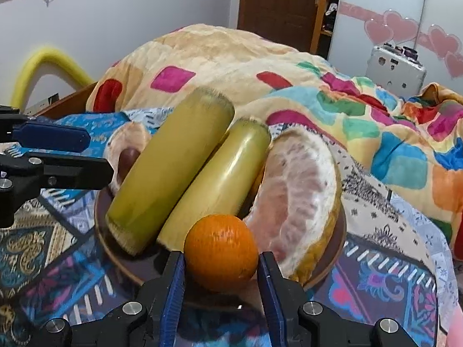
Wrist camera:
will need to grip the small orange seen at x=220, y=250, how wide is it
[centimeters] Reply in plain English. A gripper closing on the small orange seen at x=220, y=250 needs an opening of about 3.4 cm.
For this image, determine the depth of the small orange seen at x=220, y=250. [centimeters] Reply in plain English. The estimated depth of the small orange seen at x=220, y=250 from the camera is 10.7 cm.
